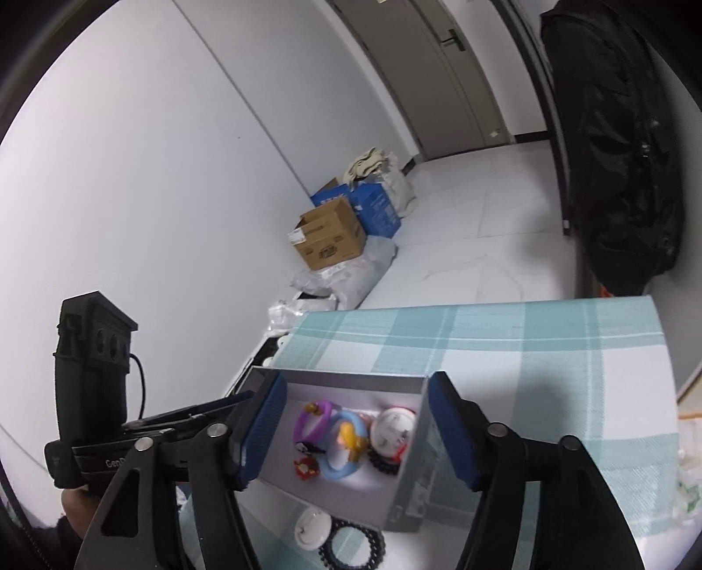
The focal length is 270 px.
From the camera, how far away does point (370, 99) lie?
5.646 ft

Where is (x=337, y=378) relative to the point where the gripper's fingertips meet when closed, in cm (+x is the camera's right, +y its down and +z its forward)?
(-1.7, 1.9, 7.0)

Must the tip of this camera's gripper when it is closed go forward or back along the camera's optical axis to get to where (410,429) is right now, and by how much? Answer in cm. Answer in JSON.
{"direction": "forward", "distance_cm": 5.4}

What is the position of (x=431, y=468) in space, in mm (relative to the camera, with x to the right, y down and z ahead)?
(47, 107, 149)

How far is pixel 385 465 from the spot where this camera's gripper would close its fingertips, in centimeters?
9.5

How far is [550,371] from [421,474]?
0.406 ft

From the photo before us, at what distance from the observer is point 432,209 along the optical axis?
141.0 centimetres

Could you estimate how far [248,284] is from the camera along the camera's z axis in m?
1.048

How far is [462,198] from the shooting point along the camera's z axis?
1353 mm

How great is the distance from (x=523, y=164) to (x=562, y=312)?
1.692 metres

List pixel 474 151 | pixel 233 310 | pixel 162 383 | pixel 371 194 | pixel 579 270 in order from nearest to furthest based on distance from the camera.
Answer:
1. pixel 579 270
2. pixel 162 383
3. pixel 233 310
4. pixel 371 194
5. pixel 474 151

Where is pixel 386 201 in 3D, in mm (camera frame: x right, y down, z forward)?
(142, -530, 1309)

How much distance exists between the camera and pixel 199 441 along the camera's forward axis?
6.4cm

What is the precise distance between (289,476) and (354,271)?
2.997ft

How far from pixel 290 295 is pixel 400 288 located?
1.648 feet

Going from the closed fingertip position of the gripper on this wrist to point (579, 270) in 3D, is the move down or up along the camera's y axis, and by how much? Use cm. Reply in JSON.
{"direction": "up", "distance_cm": 14.4}

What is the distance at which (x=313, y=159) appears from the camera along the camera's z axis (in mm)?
1298

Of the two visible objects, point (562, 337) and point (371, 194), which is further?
point (371, 194)

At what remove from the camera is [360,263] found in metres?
1.088

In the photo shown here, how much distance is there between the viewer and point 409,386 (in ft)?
0.556

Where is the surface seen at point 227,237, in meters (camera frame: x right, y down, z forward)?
(-0.521, -0.265, 0.959)

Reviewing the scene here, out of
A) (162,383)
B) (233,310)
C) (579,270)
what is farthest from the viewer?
(233,310)

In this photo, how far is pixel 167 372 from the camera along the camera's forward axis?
2.540 ft

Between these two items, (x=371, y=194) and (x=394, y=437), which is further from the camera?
(x=371, y=194)

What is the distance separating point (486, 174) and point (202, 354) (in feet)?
5.930

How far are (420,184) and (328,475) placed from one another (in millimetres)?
1957

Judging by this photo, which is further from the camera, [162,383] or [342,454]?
[162,383]
